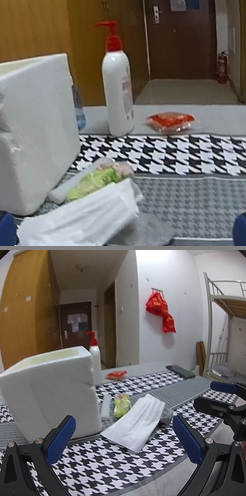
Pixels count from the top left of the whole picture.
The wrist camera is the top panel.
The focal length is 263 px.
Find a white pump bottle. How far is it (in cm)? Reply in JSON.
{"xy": [118, 91], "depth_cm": 43.0}
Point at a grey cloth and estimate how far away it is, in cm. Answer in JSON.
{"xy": [145, 243], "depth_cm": 20.7}
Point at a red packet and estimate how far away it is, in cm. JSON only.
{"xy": [171, 121], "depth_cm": 44.7}
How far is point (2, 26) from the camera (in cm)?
149.1
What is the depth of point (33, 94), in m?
0.281
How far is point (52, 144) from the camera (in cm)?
32.8
